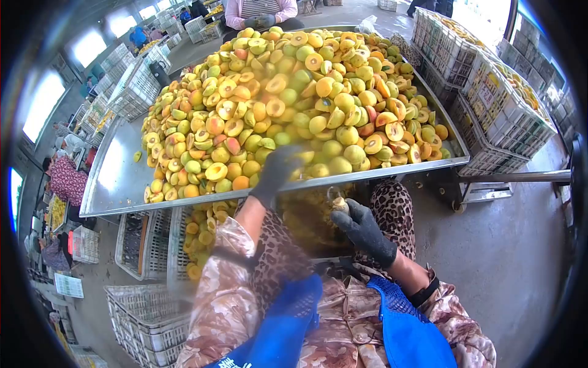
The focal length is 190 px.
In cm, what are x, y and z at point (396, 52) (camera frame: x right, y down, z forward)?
(49.8, -67.9, 68.8)

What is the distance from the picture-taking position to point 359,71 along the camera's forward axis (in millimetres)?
517

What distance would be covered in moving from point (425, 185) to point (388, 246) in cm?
83.0

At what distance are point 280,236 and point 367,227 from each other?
25.7 cm

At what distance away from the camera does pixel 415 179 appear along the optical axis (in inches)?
36.44

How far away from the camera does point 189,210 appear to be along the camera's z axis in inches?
32.09

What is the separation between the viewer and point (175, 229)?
0.689 meters

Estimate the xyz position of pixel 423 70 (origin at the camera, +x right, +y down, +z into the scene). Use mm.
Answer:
(747, -693, 789)

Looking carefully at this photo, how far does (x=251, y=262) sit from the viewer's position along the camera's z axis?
43.2cm

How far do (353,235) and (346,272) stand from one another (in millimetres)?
133

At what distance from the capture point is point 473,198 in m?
0.680

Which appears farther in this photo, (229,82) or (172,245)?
(172,245)

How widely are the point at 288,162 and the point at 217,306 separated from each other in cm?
33.7

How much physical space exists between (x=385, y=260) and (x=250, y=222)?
0.889 feet

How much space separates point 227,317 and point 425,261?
37.42 inches

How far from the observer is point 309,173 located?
51.9cm

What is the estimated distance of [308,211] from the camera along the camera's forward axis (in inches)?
29.27

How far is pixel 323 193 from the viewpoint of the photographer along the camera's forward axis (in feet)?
2.438

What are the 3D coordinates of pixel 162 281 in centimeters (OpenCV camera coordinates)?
(-73.8, 51.6, 70.8)
